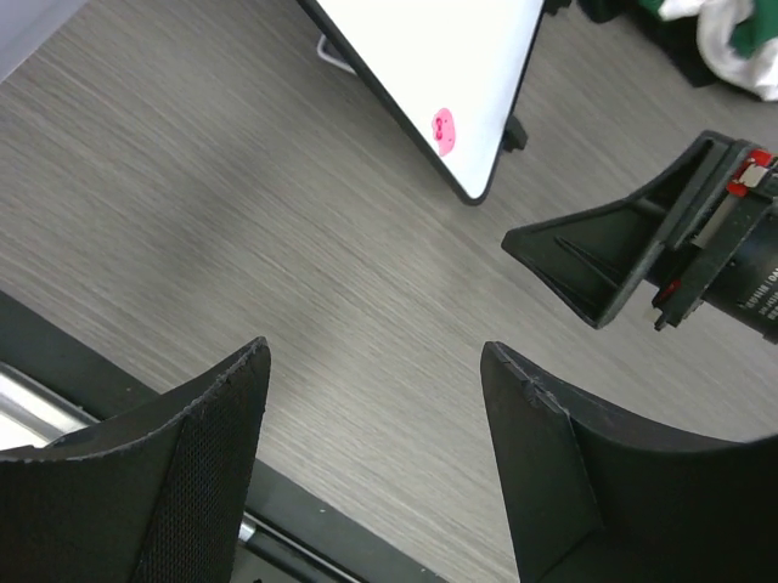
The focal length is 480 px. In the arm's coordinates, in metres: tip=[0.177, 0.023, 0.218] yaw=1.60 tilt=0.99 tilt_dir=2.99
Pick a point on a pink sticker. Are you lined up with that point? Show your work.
Pink sticker: pixel (444, 134)
Spot straight below the gripper: (306, 344)
Gap right in the image ≈ 0.074 m
Gap up in the image ≈ 0.132 m
Image right, in the arm's axes = (cos(yaw), sin(yaw)) = (cos(1.60), sin(1.60)) = (-0.029, 1.000)
Image up, in the arm's axes = (-sin(yaw), cos(yaw)) = (-1.000, -0.029)
Move = gap right × image right + gap up × image up = 0.074 × (-0.029, 1.000) + 0.132 × (-1.000, -0.029) = (-0.134, 0.070) m
New position = tip + move = (0.177, 0.023) + (-0.134, 0.070) = (0.043, 0.093) m
Distance to move = √((-0.134)² + 0.070²) = 0.151 m
Lined up (within 0.02 m)? 0.151 ≥ 0.02, so no
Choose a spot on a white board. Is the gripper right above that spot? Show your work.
White board: pixel (452, 55)
Spot straight below the gripper: (306, 344)
Gap right in the image ≈ 0.076 m
Gap up in the image ≈ 0.179 m
Image right, in the arm's axes = (cos(yaw), sin(yaw)) = (cos(1.60), sin(1.60)) = (-0.029, 1.000)
Image up, in the arm's axes = (-sin(yaw), cos(yaw)) = (-1.000, -0.029)
Move = gap right × image right + gap up × image up = 0.076 × (-0.029, 1.000) + 0.179 × (-1.000, -0.029) = (-0.181, 0.071) m
New position = tip + move = (0.177, 0.023) + (-0.181, 0.071) = (-0.004, 0.094) m
Distance to move = √((-0.181)² + 0.071²) = 0.194 m
Lined up (within 0.02 m)? 0.194 ≥ 0.02, so no
